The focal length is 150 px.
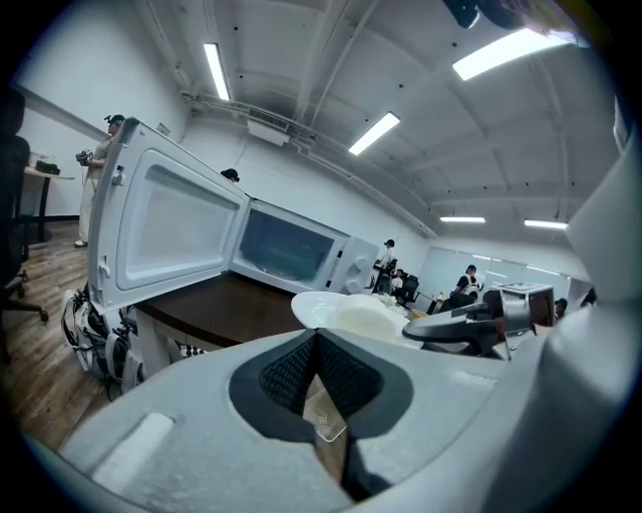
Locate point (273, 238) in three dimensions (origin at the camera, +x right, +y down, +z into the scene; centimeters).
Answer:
(-15.2, -5.2, 48.7)

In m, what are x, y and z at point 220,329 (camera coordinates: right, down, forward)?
(-0.169, 0.127, 0.216)

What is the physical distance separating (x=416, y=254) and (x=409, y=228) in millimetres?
930

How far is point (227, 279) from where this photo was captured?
416 mm

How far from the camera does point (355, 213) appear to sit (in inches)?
152.24

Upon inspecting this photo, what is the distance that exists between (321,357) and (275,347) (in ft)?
0.116

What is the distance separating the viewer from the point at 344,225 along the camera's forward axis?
3.834 meters

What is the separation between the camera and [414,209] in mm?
4013

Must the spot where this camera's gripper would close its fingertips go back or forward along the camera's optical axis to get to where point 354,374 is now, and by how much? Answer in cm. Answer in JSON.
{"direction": "back", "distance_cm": 4.5}

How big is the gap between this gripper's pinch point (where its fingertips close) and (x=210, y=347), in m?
0.241

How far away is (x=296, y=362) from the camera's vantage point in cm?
7.8

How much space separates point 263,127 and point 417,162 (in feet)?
11.915

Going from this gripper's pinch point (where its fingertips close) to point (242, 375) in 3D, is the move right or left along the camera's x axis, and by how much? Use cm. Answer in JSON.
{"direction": "left", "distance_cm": 4.1}

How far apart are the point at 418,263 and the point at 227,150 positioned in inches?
255.12

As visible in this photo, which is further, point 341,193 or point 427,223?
point 427,223

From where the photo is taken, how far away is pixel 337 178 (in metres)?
3.639

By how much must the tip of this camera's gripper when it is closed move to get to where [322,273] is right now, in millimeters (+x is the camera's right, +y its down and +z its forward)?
(2, 6, 381)

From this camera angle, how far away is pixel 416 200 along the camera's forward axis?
13.038 feet

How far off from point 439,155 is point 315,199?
306.5cm

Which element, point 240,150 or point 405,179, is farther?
point 405,179

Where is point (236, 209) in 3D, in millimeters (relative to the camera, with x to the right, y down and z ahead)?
(-227, -123, 376)

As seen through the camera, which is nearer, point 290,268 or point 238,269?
point 238,269

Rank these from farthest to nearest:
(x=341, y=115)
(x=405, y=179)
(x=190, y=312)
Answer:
1. (x=405, y=179)
2. (x=341, y=115)
3. (x=190, y=312)

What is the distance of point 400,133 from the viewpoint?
2.405 m

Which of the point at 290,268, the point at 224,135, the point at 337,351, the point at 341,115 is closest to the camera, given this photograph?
the point at 337,351

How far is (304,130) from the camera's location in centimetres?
265.6

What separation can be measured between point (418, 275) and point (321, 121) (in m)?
5.318
